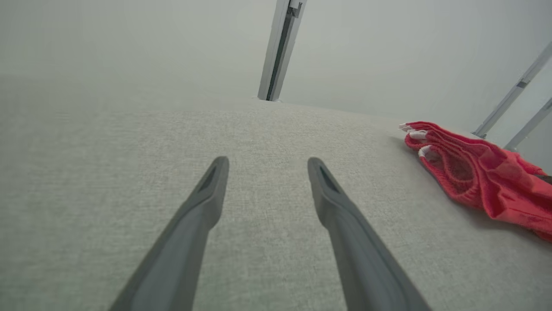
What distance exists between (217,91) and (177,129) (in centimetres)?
41.5

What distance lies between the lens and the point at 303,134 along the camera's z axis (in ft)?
0.841

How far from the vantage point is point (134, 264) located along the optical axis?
107 millimetres

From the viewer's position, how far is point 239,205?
15.0 cm

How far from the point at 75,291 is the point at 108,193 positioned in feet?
0.195

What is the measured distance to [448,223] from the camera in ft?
0.606

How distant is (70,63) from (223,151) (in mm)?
551

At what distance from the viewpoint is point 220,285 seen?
10.9cm

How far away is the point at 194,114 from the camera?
24.1 centimetres

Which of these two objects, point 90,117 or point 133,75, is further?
point 133,75

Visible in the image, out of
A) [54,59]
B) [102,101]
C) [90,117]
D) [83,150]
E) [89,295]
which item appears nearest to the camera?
[89,295]

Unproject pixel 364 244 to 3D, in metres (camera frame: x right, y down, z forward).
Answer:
(0.026, 0.028, 0.061)

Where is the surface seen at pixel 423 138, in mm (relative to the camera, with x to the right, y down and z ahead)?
(192, -14, 270)

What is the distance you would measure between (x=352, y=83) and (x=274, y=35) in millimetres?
297

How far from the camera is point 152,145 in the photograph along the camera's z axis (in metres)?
0.181

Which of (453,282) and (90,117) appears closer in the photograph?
(453,282)

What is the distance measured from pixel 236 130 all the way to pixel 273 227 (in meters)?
0.123

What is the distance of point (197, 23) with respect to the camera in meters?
0.483

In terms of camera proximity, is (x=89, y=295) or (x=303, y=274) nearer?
(x=89, y=295)

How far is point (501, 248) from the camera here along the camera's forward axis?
177mm

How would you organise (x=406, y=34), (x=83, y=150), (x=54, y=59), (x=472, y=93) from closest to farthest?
(x=83, y=150), (x=54, y=59), (x=406, y=34), (x=472, y=93)

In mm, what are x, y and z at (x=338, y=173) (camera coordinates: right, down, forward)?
(61, 24, 205)

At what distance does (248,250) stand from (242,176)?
0.062 meters
